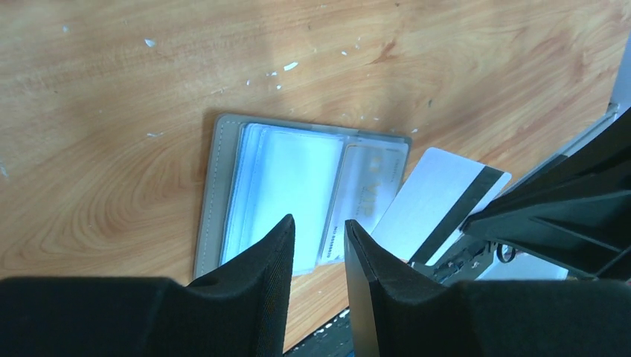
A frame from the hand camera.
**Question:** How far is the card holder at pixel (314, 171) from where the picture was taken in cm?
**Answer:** 19.7

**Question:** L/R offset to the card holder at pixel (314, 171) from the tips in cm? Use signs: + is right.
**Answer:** -0.4

